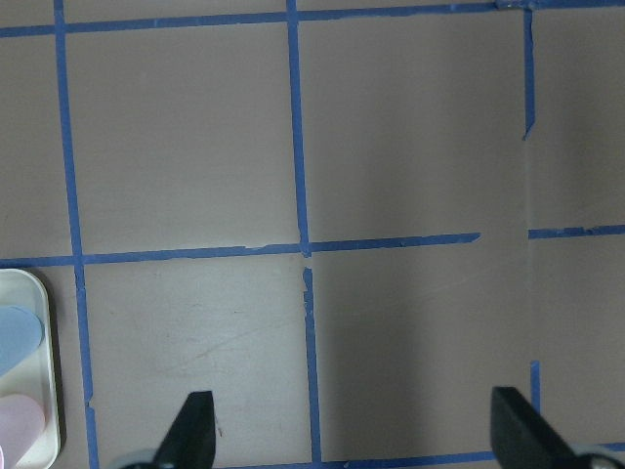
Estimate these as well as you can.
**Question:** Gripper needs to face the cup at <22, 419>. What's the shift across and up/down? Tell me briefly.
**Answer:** Shift 30.6 cm to the left and 15.7 cm down.

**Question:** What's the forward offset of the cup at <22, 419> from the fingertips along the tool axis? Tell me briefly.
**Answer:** 27.0 cm from the fingertips.

